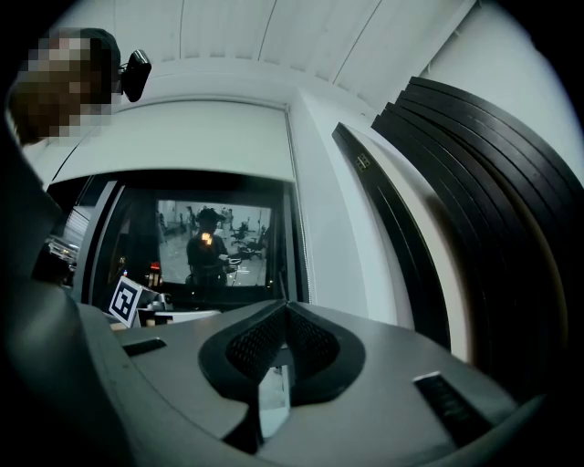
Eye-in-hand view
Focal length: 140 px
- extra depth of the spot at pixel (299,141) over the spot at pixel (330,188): 24.1 centimeters
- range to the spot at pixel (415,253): 19.9 centimeters
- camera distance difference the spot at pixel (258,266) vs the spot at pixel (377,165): 24.4 centimeters
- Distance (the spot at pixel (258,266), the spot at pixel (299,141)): 62.7 centimeters
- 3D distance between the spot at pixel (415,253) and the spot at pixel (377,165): 22.0 centimeters
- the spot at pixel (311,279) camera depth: 45.2 centimeters
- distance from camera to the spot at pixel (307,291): 45.3 centimeters
